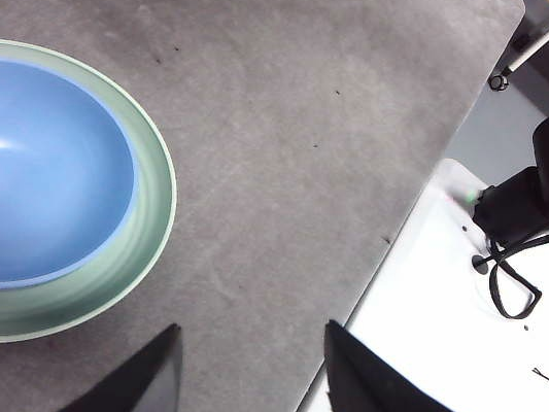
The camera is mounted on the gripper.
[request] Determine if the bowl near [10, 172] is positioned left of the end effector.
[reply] yes
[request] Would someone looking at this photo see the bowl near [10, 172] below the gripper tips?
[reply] No.
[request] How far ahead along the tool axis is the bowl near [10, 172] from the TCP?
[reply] The bowl near [10, 172]: 0.187 m.
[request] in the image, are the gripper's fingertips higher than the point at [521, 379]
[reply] Yes.
